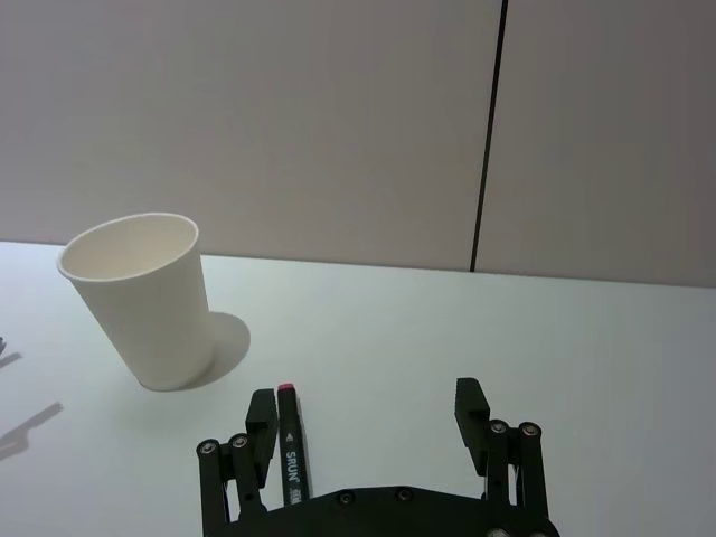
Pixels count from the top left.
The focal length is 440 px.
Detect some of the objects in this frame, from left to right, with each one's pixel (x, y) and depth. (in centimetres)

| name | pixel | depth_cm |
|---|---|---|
| white paper cup | [140, 276] | 26.1 |
| black marker pen | [293, 467] | 25.7 |

